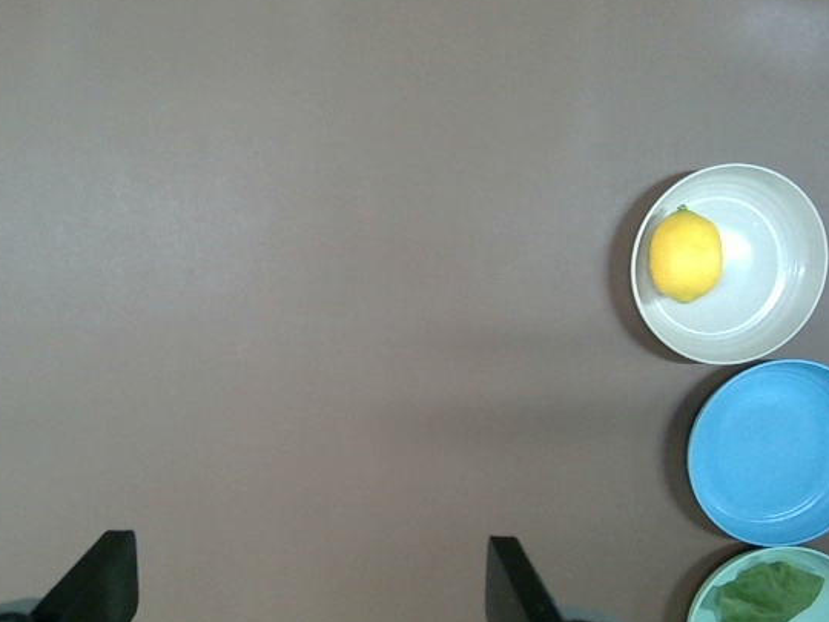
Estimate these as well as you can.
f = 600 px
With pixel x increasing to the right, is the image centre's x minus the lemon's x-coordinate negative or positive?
negative

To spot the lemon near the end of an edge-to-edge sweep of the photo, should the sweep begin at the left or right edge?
left

